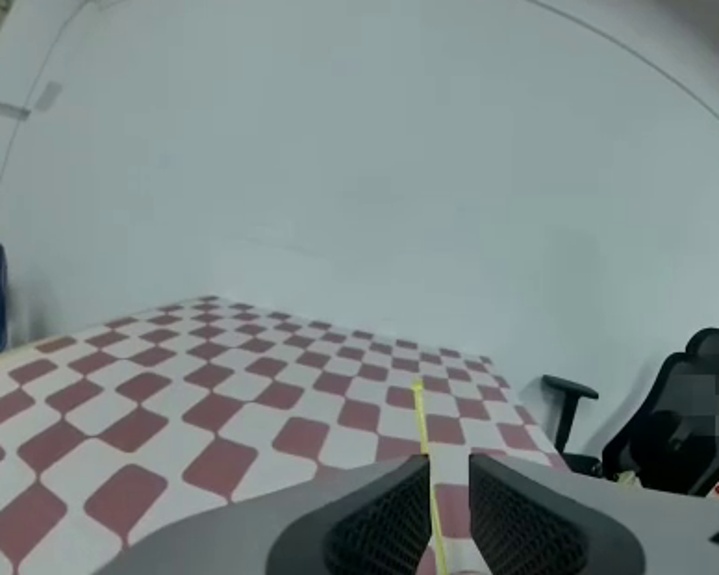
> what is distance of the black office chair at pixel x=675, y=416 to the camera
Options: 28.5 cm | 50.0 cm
50.0 cm
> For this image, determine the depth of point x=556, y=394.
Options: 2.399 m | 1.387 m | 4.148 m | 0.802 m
0.802 m
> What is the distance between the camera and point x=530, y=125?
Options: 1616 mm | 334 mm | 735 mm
735 mm
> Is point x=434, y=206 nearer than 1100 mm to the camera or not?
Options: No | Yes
Yes
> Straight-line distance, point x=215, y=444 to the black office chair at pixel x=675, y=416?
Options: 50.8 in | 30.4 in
50.8 in
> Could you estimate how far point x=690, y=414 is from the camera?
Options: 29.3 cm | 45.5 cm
45.5 cm
